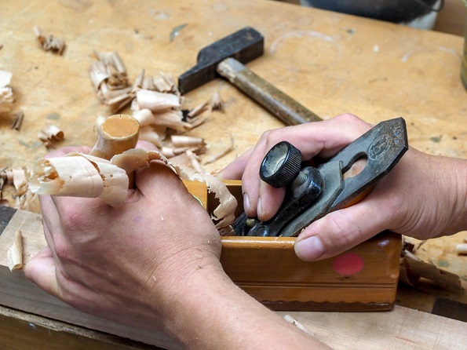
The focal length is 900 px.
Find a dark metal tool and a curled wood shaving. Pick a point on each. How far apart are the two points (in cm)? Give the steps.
Dark metal tool: pixel (324, 179), depth ≈ 68.5 cm
Curled wood shaving: pixel (117, 180), depth ≈ 59.7 cm
Gap across the image ≈ 14.6 cm
Depth gap = 68.5 - 59.7 = 8.8 cm
Total distance = √(gap across the image² + depth gap²) = √(14.6² + 8.8²) = 17.0 cm
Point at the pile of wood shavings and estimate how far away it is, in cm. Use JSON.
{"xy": [154, 108], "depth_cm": 93.1}
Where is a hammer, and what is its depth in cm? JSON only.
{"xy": [242, 75], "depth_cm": 98.3}
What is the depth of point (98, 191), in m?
0.585
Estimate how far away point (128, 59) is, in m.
1.031
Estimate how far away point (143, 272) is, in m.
0.613
